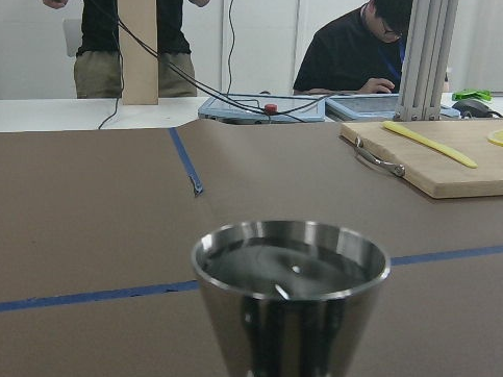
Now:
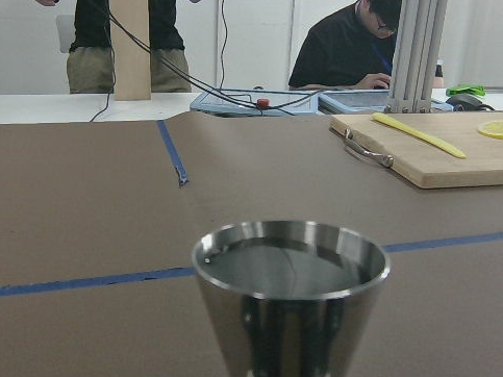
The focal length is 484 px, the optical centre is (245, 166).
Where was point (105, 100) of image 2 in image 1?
[114, 105]
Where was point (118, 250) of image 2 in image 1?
[138, 261]
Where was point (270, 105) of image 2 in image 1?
[277, 111]
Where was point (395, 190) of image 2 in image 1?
[407, 199]
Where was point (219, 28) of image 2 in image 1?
[225, 32]
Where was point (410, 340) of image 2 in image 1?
[430, 353]
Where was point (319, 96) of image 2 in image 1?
[326, 101]
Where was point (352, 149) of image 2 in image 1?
[363, 158]
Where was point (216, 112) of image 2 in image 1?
[223, 118]
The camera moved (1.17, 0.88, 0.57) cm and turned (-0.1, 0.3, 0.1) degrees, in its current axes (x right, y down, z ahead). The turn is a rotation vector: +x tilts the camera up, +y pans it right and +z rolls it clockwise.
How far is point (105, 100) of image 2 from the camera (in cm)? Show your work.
In image 1: (114, 105)
Lens distortion: small
Without the rotation = (114, 105) rotated by (0.1, -0.3, -0.1) degrees = (111, 104)
Parallax in x = 111 - 105 = 6 px, too small to triangulate
Depth by eye ≈ 126.5 cm
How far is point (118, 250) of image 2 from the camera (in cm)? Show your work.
In image 1: (138, 261)
Lens distortion: small
Without the rotation = (138, 261) rotated by (0.1, -0.3, -0.1) degrees = (136, 260)
Parallax in x = 136 - 118 = 18 px
Pixels from centre = 136 - 245 = -109 px
Depth = (focal length × move right - pixels from centre × move ahead) / parallax = (484 × 1.17 - (-109) × 0.57) / 18 = (566.28 - (-62.13)) / 18 = 628.41 / 18 = 34.9 cm
